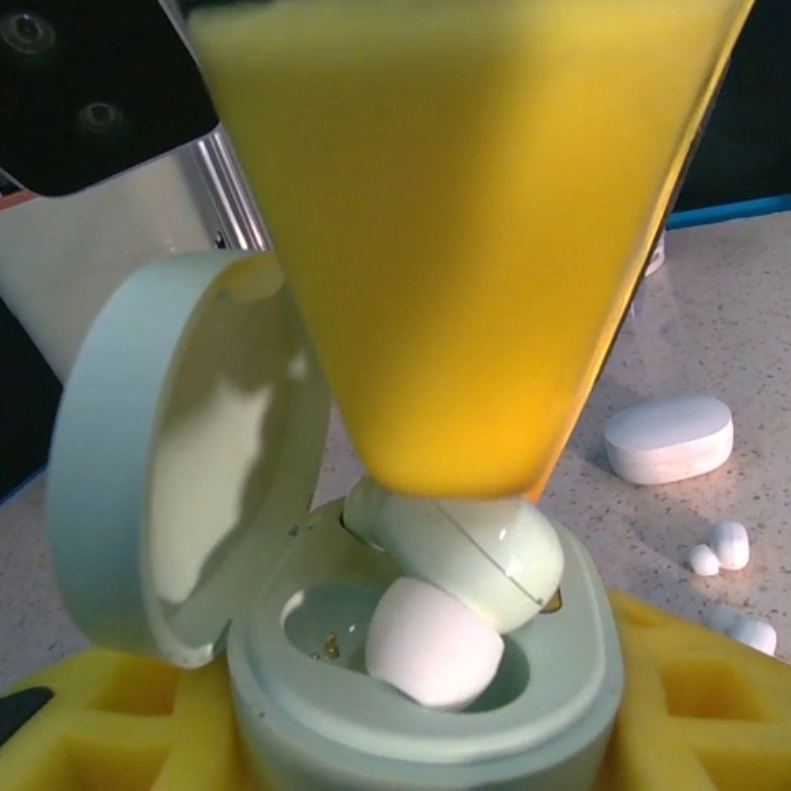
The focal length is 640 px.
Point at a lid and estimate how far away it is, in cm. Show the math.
Position in the image: (173, 564)
Endpoints: (136, 653), (236, 250)
Size in the image = √((236 − 136)² + (653 − 250)²) = 415 px
True size ≈ 3.8 cm
Distance from the camera = focal length × true size ÷ size in the image = 640 × 3.8 ÷ 415 = 5.9 cm
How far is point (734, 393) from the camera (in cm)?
35.0
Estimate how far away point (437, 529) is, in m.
0.062
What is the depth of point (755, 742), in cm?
5.5
